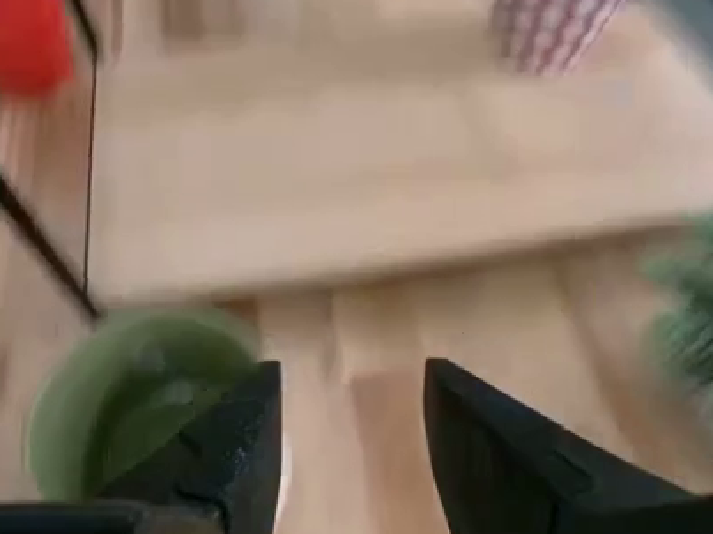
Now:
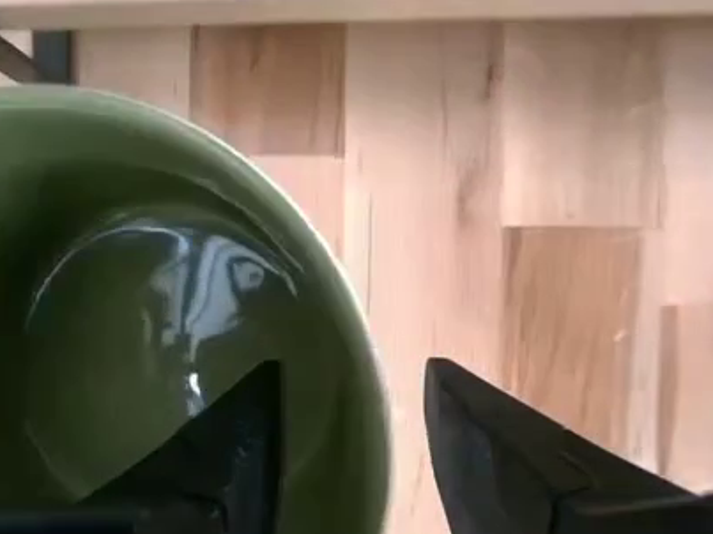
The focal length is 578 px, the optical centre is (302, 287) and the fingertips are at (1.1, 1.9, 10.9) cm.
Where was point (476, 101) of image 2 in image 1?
[324, 326]
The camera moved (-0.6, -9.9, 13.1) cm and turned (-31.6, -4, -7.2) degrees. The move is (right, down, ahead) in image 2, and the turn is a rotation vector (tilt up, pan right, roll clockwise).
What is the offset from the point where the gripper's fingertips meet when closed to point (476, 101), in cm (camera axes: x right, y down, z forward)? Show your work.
Match in image 1: (324, 326)
Lens distortion: small
With the camera's turn undone = (324, 326) rotated by (31.6, 4, 7.2) degrees = (387, -11)
Parallax in y = -11 − 101 = -112 px
Pixels from centre = -11 − 287 = -298 px
Depth = (focal length × move down − pixels from centre × move ahead) ÷ parallax = (578 × (-9.9) − (-298) × 13.1) ÷ (-112) = (-5722.2 − (-3903.8)) ÷ (-112) = -1818.4 ÷ (-112) = 16.2 cm
Right of the camera = (x − centre x) × depth ÷ focal length = (476 − 302) × 16.2 ÷ 578 = 4.9 cm
Down from the camera = (y − centre y) × depth ÷ focal length = (101 − 287) × 16.2 ÷ 578 = -5.2 cm
From the fingertips = (right, down, depth) − fingertips = (4.9, -5.2, 16.2) − (1.1, 1.9, 10.9) = (3.8, -7.1, 5.3) cm
Between the fingers? no
